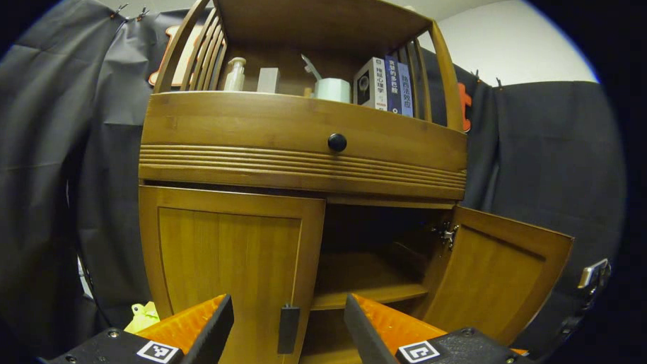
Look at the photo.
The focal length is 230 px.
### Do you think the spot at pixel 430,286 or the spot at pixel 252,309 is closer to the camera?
the spot at pixel 252,309

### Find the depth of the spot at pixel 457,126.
approx. 384 millimetres

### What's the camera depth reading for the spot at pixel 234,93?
approx. 272 millimetres

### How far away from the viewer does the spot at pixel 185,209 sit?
approx. 260 millimetres

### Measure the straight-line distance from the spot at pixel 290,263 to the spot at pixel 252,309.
approx. 118 millimetres

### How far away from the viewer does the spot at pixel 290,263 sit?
approx. 309 millimetres

